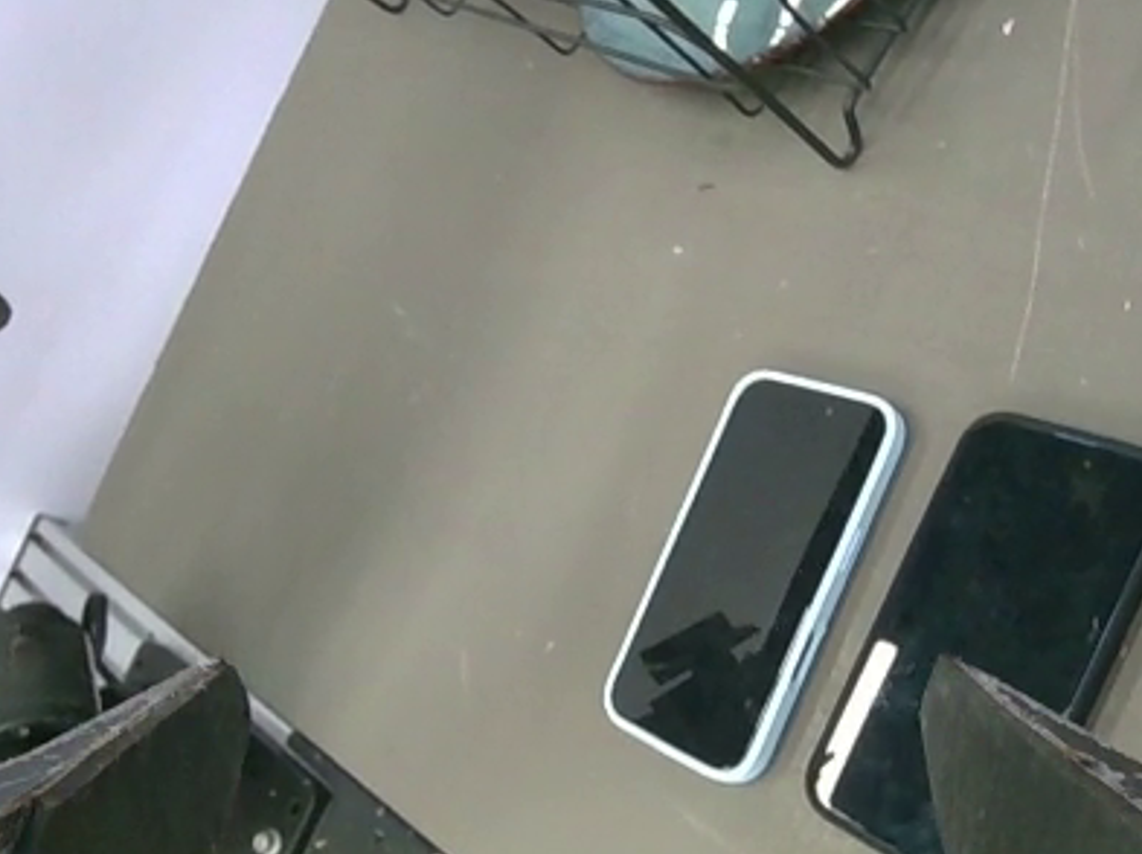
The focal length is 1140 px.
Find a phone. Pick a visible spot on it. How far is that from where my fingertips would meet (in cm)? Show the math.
Where the fingertips would meet: at (584, 687), depth: about 14.9 cm
Phone: at (791, 480), depth: about 42.9 cm
Ahead = object depth - fingertip depth = 42.9 - 14.9 = 28.0 cm
Right of the fingertips: about 7.1 cm
Down from the fingertips: about -4.0 cm
Distance = sqrt(ahead^2 + right^2 + down^2) = sqrt(28.0^2 + 7.1^2 + (-4.0)^2) = 29.2 cm
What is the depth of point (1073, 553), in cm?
35.7
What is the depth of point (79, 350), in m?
0.79
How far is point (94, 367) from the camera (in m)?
0.80
